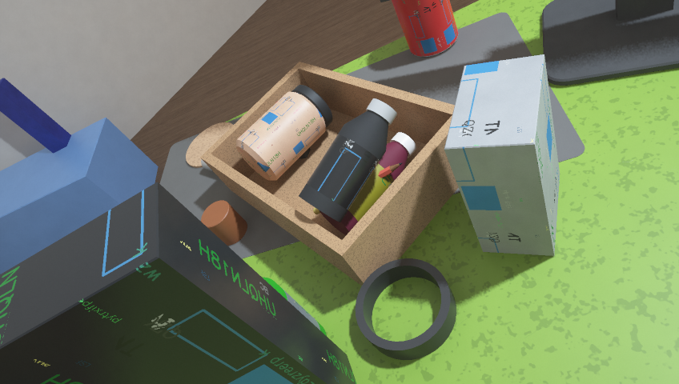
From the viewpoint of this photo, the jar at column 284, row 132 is 60 centimetres away.
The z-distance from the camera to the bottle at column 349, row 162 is 46 centimetres.
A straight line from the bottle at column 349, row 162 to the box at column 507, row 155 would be 16 centimetres long.
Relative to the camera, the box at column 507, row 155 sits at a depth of 34 centimetres.
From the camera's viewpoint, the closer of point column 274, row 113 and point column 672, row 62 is point column 672, row 62.
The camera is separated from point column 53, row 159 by 233 centimetres.
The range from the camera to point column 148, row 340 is 26 centimetres.
